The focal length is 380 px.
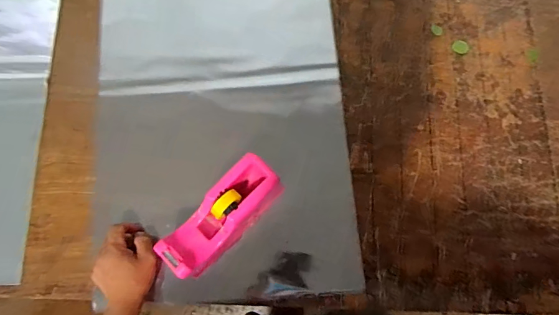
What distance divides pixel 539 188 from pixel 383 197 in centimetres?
25.4

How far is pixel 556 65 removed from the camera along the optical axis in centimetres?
67.6

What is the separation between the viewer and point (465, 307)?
58.3cm

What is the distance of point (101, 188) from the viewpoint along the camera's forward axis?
2.097 feet

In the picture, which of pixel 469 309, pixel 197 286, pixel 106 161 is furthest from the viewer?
pixel 197 286

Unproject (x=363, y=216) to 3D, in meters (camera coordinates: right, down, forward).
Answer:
(0.137, 0.096, 0.619)

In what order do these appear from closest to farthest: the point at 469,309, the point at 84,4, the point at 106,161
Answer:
the point at 469,309
the point at 106,161
the point at 84,4

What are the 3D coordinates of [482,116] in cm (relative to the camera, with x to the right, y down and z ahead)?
(34.6, -7.0, 65.4)

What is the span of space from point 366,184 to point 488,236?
0.207m

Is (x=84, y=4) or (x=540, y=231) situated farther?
(x=84, y=4)

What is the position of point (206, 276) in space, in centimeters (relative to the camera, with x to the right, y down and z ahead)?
(-25.0, 41.2, 132.0)

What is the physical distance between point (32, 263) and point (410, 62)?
0.717 metres

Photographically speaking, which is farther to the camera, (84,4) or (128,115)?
(84,4)

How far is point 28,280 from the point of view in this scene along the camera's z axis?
1.973 feet

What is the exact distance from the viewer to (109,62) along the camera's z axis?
70.9cm

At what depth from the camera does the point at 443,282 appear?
59.3 cm

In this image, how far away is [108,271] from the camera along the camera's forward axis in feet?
1.837

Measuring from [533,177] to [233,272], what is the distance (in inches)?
37.92

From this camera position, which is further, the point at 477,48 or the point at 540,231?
the point at 477,48

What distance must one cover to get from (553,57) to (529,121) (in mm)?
133

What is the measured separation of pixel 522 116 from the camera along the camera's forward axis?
65.3 cm

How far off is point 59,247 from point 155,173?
0.189 metres

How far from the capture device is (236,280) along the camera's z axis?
1314 mm
